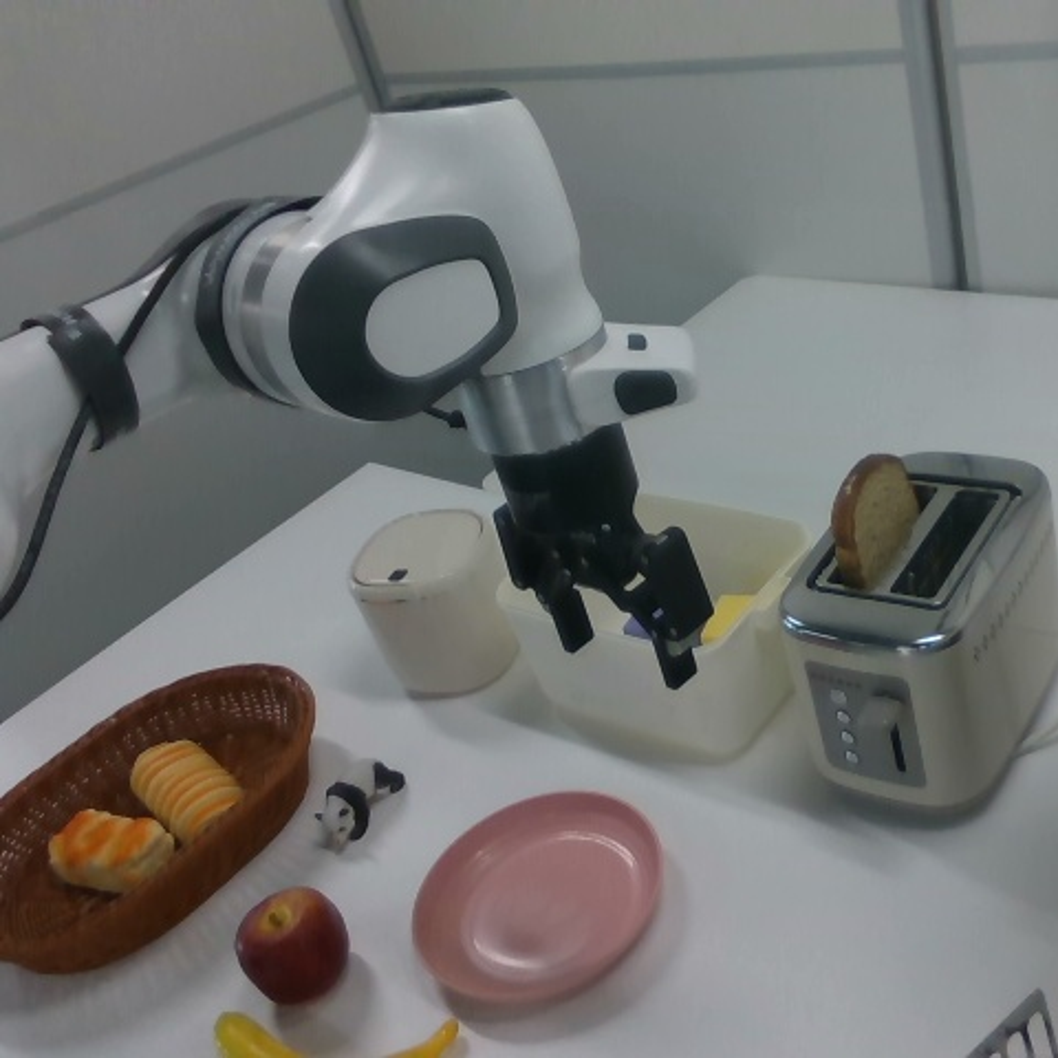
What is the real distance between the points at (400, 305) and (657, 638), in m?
0.254
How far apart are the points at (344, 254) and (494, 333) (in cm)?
8.2
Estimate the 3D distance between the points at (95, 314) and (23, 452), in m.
0.083
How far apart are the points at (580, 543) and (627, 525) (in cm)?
3.5
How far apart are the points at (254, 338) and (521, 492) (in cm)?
16.9
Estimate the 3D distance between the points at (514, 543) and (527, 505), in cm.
8.8
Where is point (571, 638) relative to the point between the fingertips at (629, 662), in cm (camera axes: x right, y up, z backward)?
-3.7, 1.3, -2.1
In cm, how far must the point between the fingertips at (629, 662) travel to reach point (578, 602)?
5.2
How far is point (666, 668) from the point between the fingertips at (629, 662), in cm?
5.2
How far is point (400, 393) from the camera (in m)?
0.616
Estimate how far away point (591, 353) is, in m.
0.697
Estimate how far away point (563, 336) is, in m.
0.682
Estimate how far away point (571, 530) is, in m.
0.732
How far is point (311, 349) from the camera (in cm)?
59.4
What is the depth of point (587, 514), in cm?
73.0
